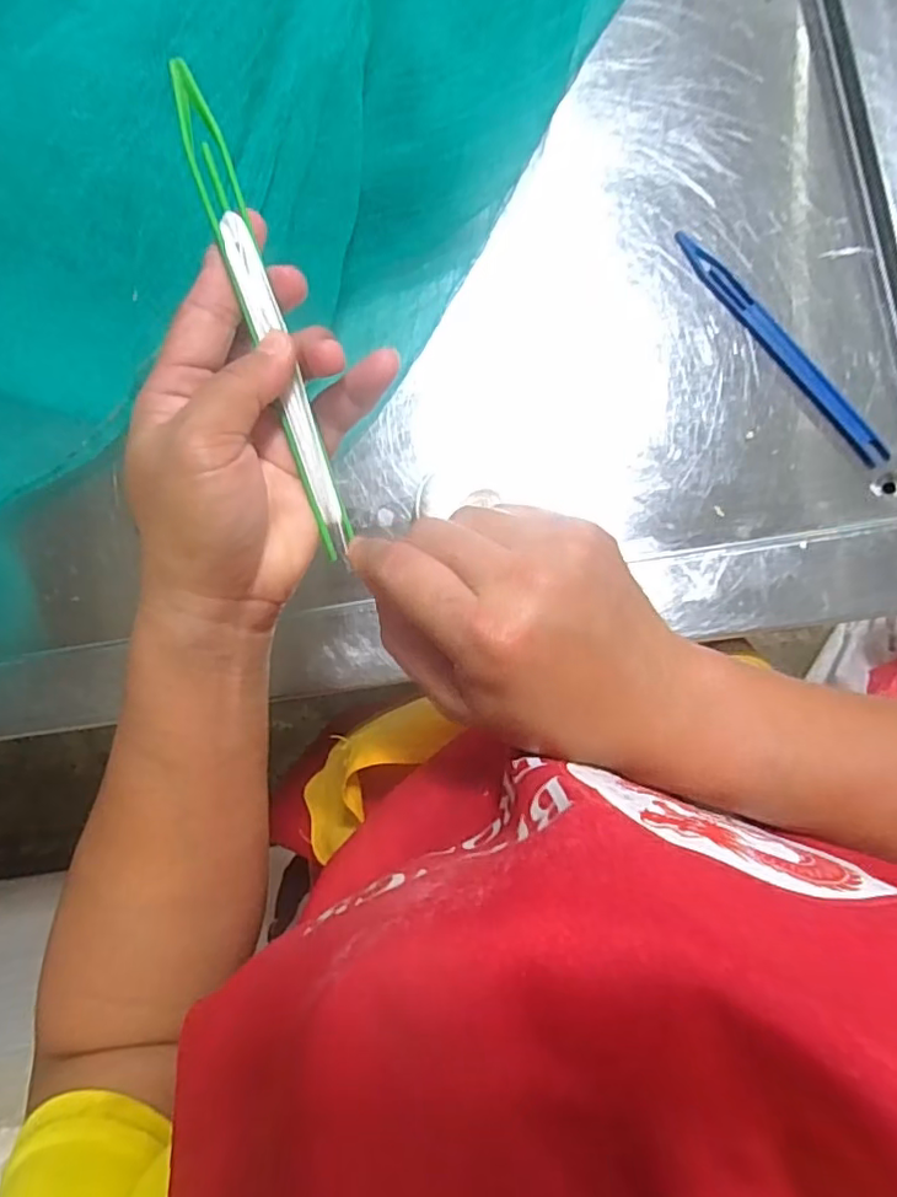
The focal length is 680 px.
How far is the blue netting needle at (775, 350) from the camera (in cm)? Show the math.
Edge pixels: (678, 232), (886, 466)
Physical span ≈ 19.1 cm
Span in pixels = √((886 - 678)² + (466 - 232)²) = 313 px
Depth = focal length × physical span / span in pixels = 680 × 19.1 / 313 = 41.5 cm
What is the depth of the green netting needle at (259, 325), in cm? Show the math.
Edge pixels: (173, 57), (342, 561)
Physical span ≈ 19.8 cm
Span in pixels = √((342 - 173)² + (561 - 57)²) = 532 px
Depth = focal length × physical span / span in pixels = 680 × 19.8 / 532 = 25.3 cm
